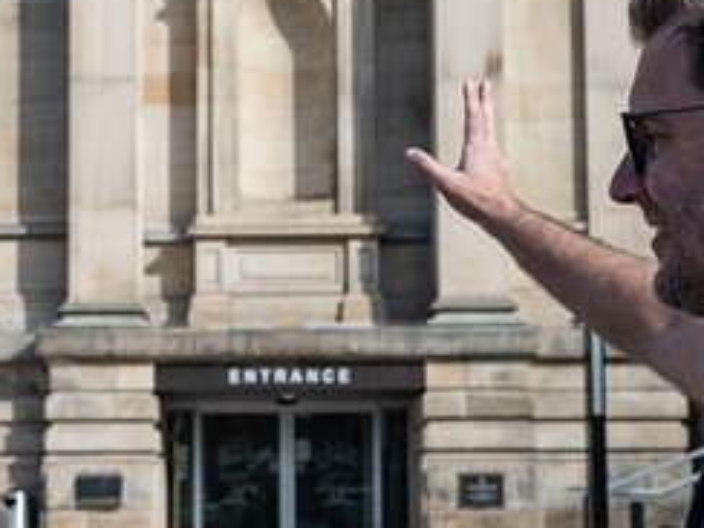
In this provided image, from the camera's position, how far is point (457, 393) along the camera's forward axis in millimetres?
18769

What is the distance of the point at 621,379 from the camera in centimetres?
1958

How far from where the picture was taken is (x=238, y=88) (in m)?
20.0

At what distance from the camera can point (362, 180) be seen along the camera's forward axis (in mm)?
19933

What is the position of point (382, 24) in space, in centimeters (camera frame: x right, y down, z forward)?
(38, -318, 2045)

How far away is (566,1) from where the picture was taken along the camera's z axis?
2046 cm

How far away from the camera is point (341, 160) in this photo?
1993 centimetres

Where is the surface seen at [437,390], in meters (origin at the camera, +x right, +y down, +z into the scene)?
(1.05, 1.59, 18.78)

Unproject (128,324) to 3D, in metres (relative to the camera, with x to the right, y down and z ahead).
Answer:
(-2.85, 0.77, 18.92)

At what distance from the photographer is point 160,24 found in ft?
66.2

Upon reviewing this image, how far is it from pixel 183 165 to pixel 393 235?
2.96 meters

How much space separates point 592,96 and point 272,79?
166 inches

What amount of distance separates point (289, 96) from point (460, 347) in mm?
4290

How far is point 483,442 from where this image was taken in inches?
738

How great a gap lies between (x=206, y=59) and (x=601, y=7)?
5.19 metres

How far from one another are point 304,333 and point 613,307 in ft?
51.6

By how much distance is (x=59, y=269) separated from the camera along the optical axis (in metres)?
19.7

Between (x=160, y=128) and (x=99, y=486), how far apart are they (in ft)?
16.0
